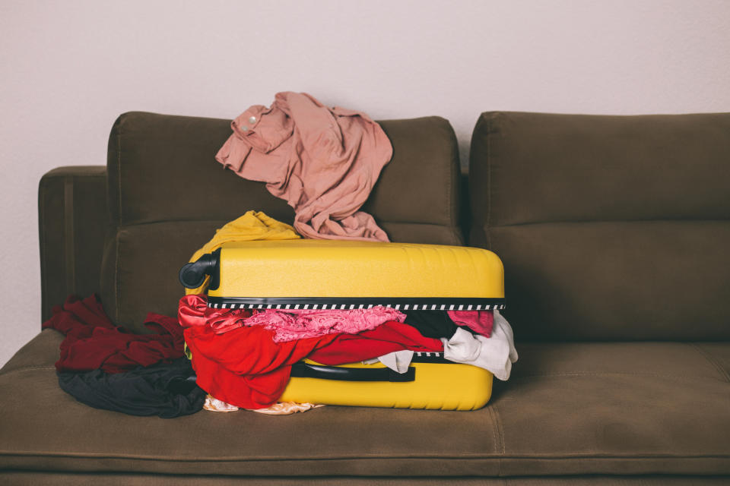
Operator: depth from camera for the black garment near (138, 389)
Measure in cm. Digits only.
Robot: 123
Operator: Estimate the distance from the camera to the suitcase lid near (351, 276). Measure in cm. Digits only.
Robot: 121
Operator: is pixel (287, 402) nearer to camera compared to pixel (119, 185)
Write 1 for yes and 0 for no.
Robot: 1
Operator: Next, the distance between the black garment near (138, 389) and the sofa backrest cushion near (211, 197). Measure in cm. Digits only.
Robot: 49
